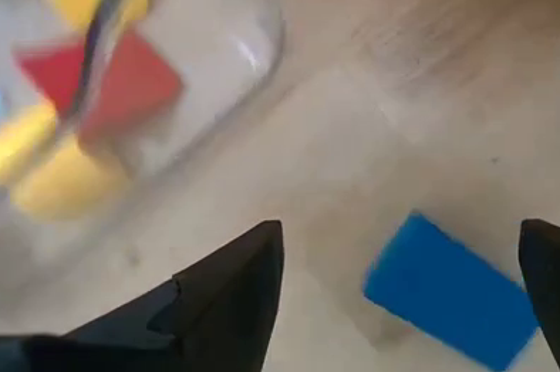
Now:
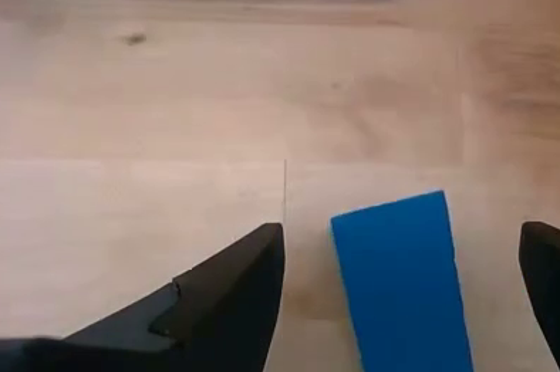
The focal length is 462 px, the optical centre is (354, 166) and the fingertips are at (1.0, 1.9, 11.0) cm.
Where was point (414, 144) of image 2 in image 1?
[374, 168]
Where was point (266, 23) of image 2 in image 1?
[204, 166]
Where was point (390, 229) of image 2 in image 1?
[406, 258]
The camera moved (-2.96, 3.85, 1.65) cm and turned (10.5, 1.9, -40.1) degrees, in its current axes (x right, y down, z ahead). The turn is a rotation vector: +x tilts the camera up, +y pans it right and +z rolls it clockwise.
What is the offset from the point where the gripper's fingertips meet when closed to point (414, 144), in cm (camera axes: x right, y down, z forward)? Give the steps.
Match in image 1: (374, 168)
Lens distortion: small
Without the rotation = (374, 168) rotated by (-10.5, -1.9, 40.1) degrees = (325, 254)
Shift in y = 254 - 144 = 110 px
Pixels from centre = 254 - 166 = 88 px
Depth = (focal length × move down - pixels from centre × move ahead) / shift = (462 × 3.85 - 88 × 1.65) / 110 = (1778.7 - 145.2) / 110 = 1633.5 / 110 = 14.8 cm
Right of the camera = (x - centre x) × depth / focal length = (414 - 354) × 14.8 / 462 = 1.9 cm
Down from the camera = (y - centre y) × depth / focal length = (144 - 166) × 14.8 / 462 = -0.7 cm
Offset = (right, down, depth) - fingertips = (1.9, -0.7, 14.8) - (1.0, 1.9, 11.0) = (0.9, -2.6, 3.8) cm
Would the fingertips close on that exact spot? no
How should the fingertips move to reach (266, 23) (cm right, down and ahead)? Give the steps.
Match in image 1: (204, 166)
Lens distortion: small
Without the rotation = (204, 166) rotated by (-10.5, -1.9, 40.1) degrees = (196, 142)
Shift in y = 142 - 23 = 119 px
Pixels from centre = 142 - 166 = -24 px
Depth = (focal length × move down - pixels from centre × move ahead) / shift = (462 × 3.85 - (-24) × 1.65) / 119 = (1778.7 - (-39.6)) / 119 = 1818.3 / 119 = 15.3 cm
Right of the camera = (x - centre x) × depth / focal length = (266 - 354) × 15.3 / 462 = -2.9 cm
Down from the camera = (y - centre y) × depth / focal length = (23 - 166) × 15.3 / 462 = -4.7 cm
Offset = (right, down, depth) - fingertips = (-2.9, -4.7, 15.3) - (1.0, 1.9, 11.0) = (-3.9, -6.6, 4.3) cm
Would the fingertips close on that exact spot? no
